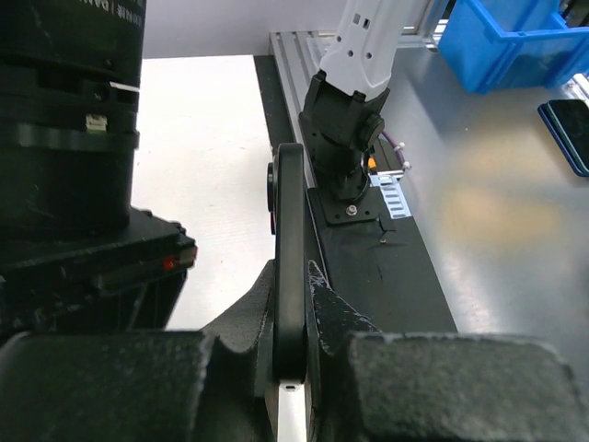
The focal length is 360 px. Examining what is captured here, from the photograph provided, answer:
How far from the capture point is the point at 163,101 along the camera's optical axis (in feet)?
1.768

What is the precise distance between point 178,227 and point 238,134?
1.270 ft

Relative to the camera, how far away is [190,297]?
1.297ft

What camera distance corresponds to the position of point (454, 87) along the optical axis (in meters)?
0.624

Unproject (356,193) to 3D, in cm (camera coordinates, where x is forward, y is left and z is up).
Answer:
(47.3, -7.8, 4.3)

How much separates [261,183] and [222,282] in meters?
0.146

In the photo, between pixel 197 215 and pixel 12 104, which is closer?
pixel 12 104

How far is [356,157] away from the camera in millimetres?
460

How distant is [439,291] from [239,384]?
416 millimetres

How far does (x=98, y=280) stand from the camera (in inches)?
4.95

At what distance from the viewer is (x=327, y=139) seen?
439 mm

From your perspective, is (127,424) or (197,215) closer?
(127,424)

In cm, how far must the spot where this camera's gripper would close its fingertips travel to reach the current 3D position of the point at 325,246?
29.4

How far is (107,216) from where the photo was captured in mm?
130

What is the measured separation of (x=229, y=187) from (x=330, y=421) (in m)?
0.439

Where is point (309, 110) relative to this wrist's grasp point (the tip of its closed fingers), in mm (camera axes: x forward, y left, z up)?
(252, -16, 147)

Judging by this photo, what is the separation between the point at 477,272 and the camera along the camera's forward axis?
1.460ft

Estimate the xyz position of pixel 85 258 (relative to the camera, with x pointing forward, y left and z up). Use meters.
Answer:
(0.118, 0.070, -0.010)

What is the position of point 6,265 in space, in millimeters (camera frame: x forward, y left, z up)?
(100, 81, -11)

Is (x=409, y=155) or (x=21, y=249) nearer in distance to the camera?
(x=21, y=249)

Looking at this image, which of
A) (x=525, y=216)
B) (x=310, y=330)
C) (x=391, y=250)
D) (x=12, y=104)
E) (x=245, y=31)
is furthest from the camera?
(x=245, y=31)

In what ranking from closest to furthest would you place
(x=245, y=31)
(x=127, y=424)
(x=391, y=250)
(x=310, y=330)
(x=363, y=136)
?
(x=127, y=424) < (x=310, y=330) < (x=363, y=136) < (x=391, y=250) < (x=245, y=31)

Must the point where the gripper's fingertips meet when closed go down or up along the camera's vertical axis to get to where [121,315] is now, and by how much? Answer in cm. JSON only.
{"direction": "down", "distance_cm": 2.2}

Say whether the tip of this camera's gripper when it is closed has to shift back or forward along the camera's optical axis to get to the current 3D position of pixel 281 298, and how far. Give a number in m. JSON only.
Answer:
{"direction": "back", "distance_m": 0.055}

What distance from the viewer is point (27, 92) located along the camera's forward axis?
4.17 inches

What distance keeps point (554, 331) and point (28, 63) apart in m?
0.519

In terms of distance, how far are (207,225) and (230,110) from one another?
7.88 inches
